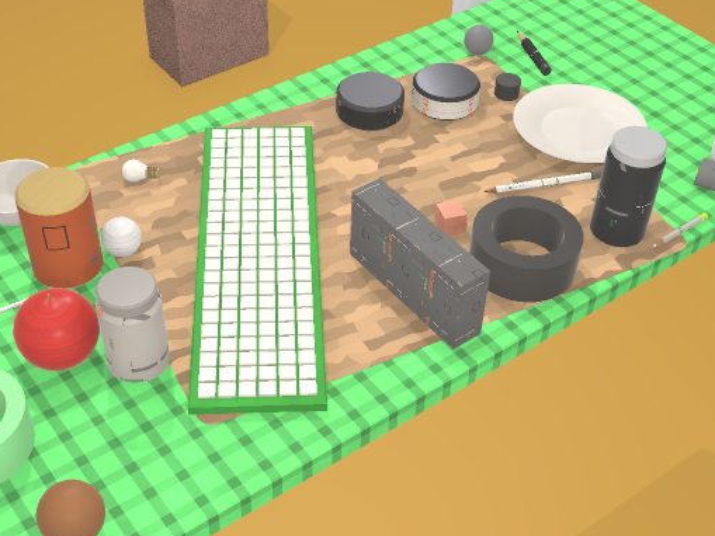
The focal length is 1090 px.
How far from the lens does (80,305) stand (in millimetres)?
1026

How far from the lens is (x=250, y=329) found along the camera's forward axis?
42.39 inches

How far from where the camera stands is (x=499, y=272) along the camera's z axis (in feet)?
3.69

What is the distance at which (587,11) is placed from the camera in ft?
5.13

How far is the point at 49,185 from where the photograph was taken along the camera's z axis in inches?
42.66

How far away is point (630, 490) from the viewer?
207.5 cm

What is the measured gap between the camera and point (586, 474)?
2.10 meters

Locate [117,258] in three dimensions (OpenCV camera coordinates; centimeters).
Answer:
(-25.9, -1.0, 116.8)

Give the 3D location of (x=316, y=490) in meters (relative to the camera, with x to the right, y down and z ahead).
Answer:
(-0.077, 0.420, 2.052)

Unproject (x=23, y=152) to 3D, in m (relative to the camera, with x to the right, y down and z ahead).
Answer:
(-0.854, -0.296, 2.767)

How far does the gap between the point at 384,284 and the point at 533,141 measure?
30.1 centimetres

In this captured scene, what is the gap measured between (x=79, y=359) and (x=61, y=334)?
3.7cm

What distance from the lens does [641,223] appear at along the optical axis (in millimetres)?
1178

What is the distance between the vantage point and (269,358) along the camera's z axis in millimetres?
1049

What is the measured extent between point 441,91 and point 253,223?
0.32 m

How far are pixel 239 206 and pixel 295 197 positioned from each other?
65 mm
